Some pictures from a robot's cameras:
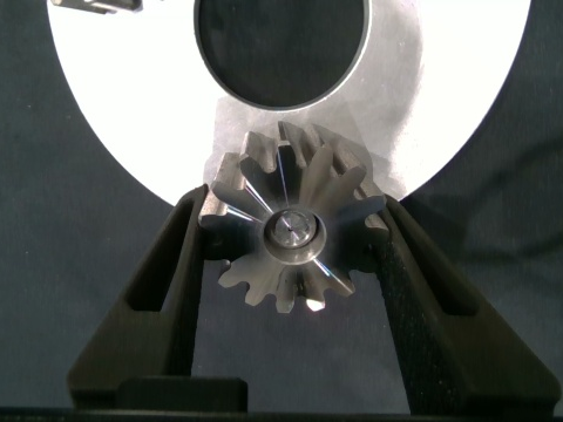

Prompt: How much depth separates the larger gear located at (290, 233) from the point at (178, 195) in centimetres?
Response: 2.6 centimeters.

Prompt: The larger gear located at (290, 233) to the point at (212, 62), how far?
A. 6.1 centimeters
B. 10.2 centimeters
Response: A. 6.1 centimeters

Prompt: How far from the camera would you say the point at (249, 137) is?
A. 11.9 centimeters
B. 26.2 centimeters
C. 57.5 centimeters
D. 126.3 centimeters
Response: A. 11.9 centimeters

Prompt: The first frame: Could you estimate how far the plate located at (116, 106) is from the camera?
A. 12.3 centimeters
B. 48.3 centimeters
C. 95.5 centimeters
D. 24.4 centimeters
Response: A. 12.3 centimeters

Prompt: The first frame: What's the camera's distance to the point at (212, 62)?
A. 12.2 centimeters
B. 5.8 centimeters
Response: A. 12.2 centimeters

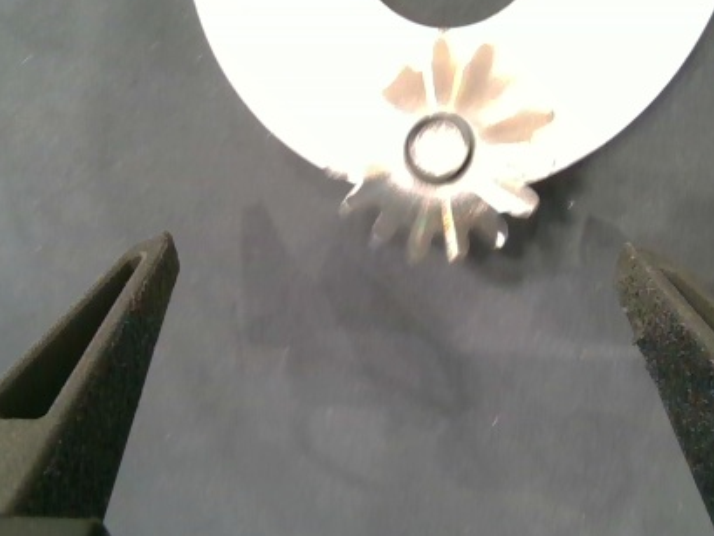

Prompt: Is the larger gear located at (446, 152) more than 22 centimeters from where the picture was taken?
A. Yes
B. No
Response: B. No

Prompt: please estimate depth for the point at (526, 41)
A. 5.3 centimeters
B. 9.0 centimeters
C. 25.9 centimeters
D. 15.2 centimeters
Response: D. 15.2 centimeters

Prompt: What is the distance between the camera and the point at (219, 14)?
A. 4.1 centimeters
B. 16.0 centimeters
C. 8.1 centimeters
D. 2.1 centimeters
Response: B. 16.0 centimeters

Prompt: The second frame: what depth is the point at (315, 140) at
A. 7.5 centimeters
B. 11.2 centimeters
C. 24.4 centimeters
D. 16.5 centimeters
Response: D. 16.5 centimeters

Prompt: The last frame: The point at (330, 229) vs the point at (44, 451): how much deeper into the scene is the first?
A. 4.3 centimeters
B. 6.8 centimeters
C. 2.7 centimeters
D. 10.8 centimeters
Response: D. 10.8 centimeters

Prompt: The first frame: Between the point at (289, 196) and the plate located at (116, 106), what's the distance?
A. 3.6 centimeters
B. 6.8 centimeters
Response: B. 6.8 centimeters

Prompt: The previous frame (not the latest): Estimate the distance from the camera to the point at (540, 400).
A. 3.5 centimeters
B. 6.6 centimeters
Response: B. 6.6 centimeters

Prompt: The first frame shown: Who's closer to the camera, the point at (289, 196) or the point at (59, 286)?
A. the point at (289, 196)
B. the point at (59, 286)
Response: A. the point at (289, 196)

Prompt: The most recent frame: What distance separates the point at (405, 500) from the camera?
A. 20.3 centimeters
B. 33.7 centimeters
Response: A. 20.3 centimeters

